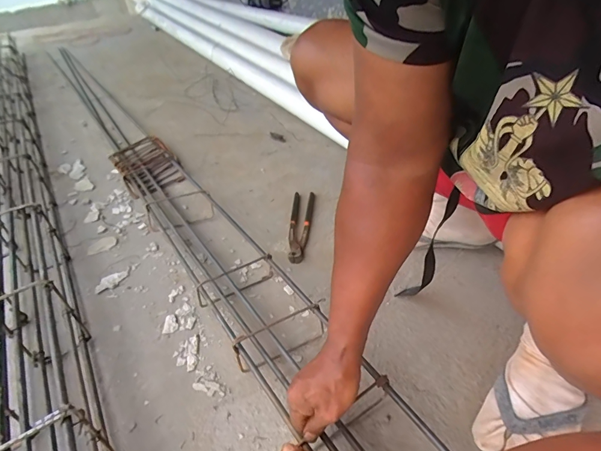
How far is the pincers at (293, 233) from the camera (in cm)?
82.1
